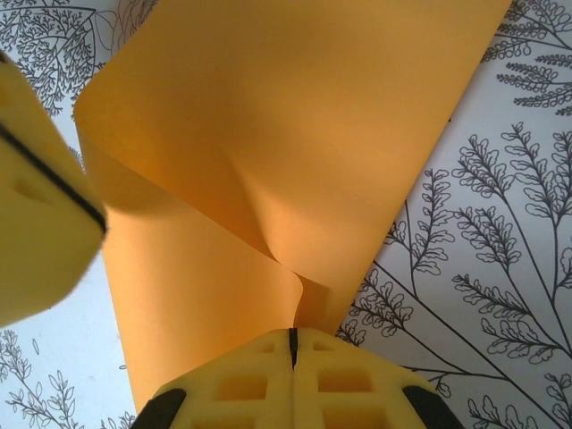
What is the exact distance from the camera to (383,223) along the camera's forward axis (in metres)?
0.091

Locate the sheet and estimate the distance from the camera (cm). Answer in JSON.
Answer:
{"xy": [268, 135], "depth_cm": 9.9}

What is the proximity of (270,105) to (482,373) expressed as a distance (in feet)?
0.289

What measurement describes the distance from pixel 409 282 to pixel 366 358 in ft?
0.082

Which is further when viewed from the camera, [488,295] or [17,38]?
[17,38]

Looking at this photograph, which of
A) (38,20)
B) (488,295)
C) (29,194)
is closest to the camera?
(29,194)

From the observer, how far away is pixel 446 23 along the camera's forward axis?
0.087 metres

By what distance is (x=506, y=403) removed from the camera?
81mm

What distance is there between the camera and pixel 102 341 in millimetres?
115

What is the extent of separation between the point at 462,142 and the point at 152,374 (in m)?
0.110

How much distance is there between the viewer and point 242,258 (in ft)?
0.330

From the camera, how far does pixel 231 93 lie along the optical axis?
10.3cm

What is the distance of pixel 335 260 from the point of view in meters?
0.093

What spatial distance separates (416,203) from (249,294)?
0.052m

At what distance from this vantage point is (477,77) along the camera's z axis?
3.41 inches

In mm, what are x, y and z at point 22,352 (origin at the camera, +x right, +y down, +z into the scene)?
(-96, 50, 124)

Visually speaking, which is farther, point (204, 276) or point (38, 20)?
point (38, 20)

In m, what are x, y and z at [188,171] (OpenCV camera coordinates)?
(-0.031, -0.013, 0.106)
